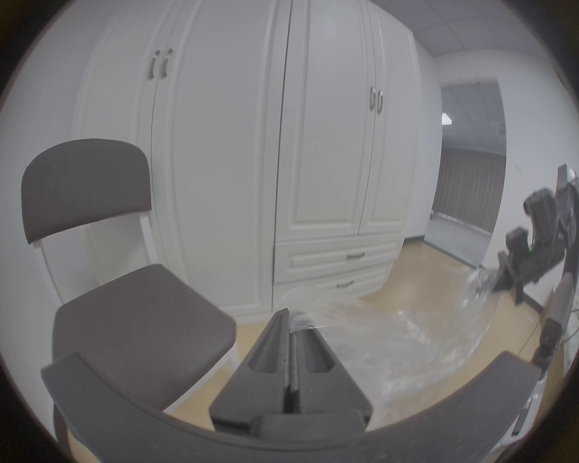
Q: Give me the range from the camera to the surface at 263,118.
a. 64.1cm
b. 41.1cm
A: b. 41.1cm
Q: How do the surface at 161,197 and the surface at 231,256 compare, which is closer to the camera?
a. the surface at 161,197
b. the surface at 231,256
A: a. the surface at 161,197
Q: Of the surface at 381,303 and the surface at 305,158, which lies nearer to the camera?
a. the surface at 381,303
b. the surface at 305,158
A: b. the surface at 305,158
Q: Please report the distance between the lens and the surface at 251,244.
a. 29.4cm
b. 54.9cm
A: b. 54.9cm
